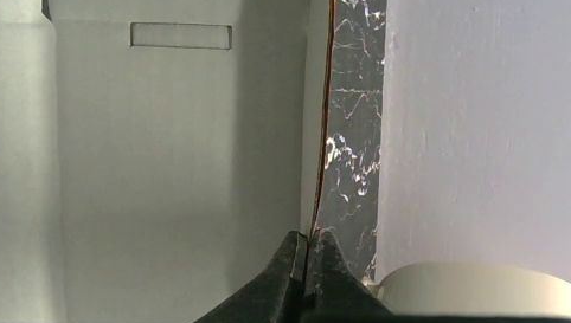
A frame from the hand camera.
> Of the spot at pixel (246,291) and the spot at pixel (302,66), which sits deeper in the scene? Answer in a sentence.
Checking the spot at pixel (246,291) against the spot at pixel (302,66), the farther from the camera turns out to be the spot at pixel (302,66).
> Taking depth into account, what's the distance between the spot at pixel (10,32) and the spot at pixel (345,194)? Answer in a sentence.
distance from the spot at pixel (10,32) to the spot at pixel (345,194) is roughly 35.5 centimeters
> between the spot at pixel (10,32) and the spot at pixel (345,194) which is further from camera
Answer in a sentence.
Depth comparison of the spot at pixel (10,32) and the spot at pixel (345,194): the farther is the spot at pixel (345,194).
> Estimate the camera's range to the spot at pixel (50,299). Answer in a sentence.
From the lens, the spot at pixel (50,299) is about 16.5 centimeters away.
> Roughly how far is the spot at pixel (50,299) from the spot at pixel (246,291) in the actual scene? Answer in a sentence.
The Euclidean distance from the spot at pixel (50,299) to the spot at pixel (246,291) measures 9.9 centimeters.
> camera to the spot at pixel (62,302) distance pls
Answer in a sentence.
From where the picture was taken, the spot at pixel (62,302) is about 16.7 centimeters away.
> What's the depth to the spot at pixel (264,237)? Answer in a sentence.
The spot at pixel (264,237) has a depth from the camera of 15.8 centimeters.
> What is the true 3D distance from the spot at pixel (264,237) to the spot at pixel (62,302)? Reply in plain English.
Straight-line distance, the spot at pixel (264,237) to the spot at pixel (62,302): 6.8 centimeters.
